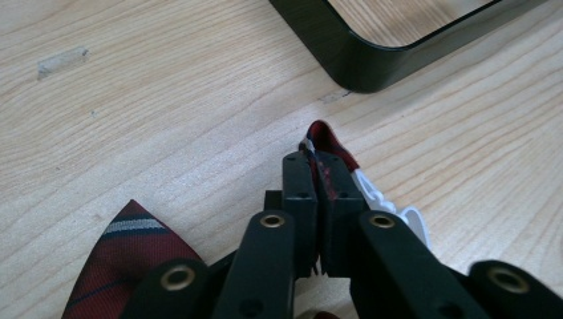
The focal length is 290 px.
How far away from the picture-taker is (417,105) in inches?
5.46

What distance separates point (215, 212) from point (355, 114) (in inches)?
2.97

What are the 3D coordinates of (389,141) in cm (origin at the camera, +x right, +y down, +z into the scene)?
(4.9, -0.8, 13.0)

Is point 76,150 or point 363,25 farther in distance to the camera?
point 363,25

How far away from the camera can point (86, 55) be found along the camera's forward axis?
0.132 meters

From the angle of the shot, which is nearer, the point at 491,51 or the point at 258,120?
the point at 258,120

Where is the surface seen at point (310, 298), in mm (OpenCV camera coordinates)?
(10, 50, 103)

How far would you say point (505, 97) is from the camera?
0.146 metres

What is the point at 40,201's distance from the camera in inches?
4.20

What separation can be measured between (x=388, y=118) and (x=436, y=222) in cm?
5.0

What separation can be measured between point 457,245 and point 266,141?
0.291ft

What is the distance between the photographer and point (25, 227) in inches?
4.06

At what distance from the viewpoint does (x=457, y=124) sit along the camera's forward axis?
0.137m

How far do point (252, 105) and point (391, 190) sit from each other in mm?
71

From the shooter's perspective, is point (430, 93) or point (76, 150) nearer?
point (76, 150)

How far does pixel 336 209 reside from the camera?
0.075 m

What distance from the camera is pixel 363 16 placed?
144 mm
